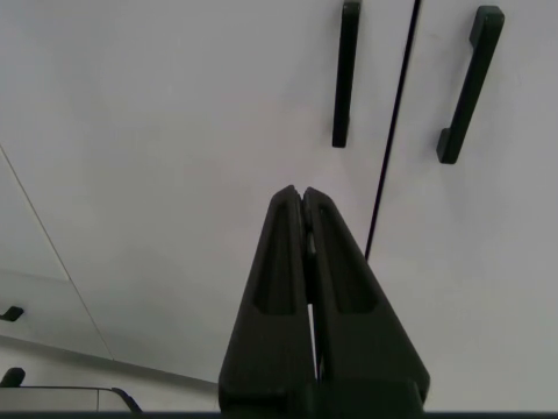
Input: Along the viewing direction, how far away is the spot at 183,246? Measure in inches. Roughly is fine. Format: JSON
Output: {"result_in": 17}
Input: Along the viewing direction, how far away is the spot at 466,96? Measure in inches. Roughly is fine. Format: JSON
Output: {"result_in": 9}
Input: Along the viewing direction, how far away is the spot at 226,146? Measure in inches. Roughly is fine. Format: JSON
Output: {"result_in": 13}
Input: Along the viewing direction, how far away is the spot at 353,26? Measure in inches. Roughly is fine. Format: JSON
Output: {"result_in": 9}
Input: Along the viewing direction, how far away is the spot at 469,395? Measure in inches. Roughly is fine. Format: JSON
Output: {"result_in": 19}
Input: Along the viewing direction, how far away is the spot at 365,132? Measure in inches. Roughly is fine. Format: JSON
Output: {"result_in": 11}
